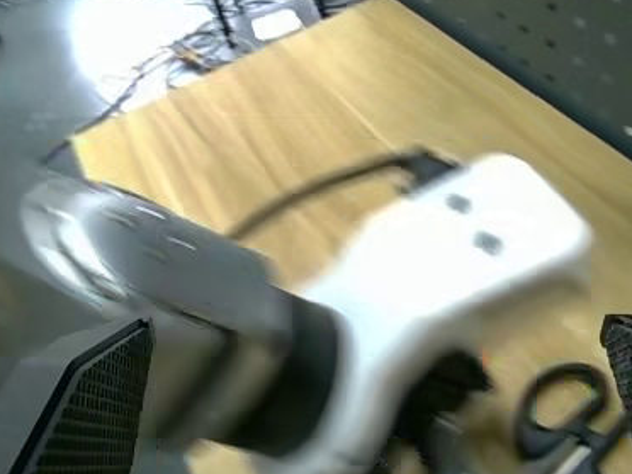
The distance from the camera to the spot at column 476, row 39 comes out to 484 mm.
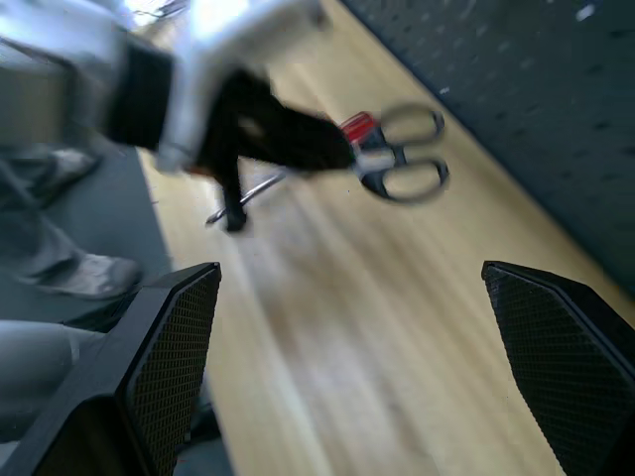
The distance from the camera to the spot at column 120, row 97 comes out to 169 mm.
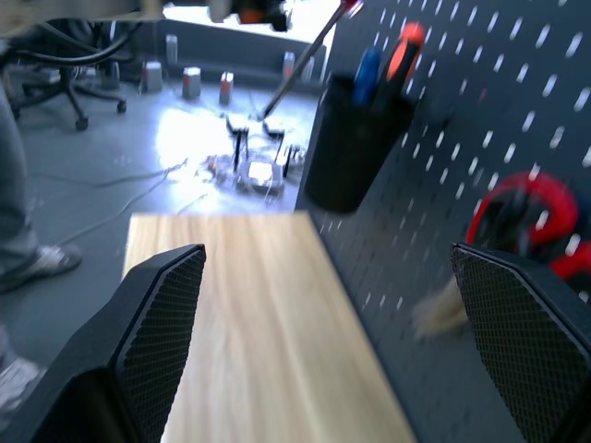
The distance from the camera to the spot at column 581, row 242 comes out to 192 mm.
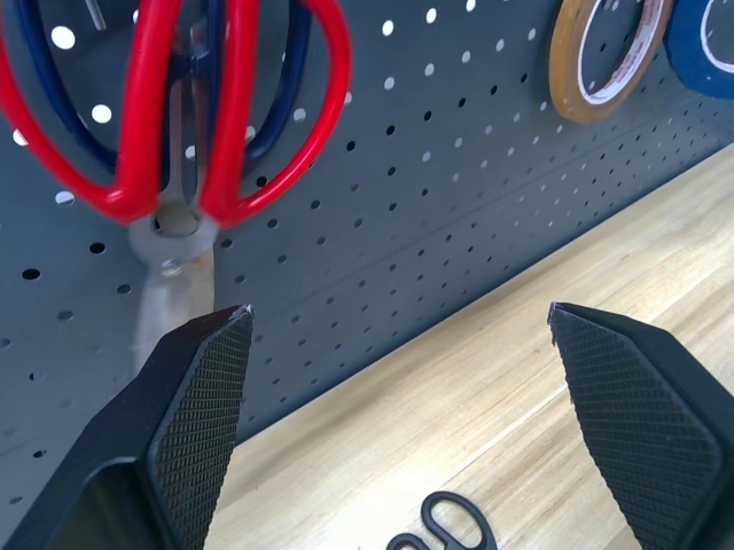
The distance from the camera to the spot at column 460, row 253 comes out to 322 mm.
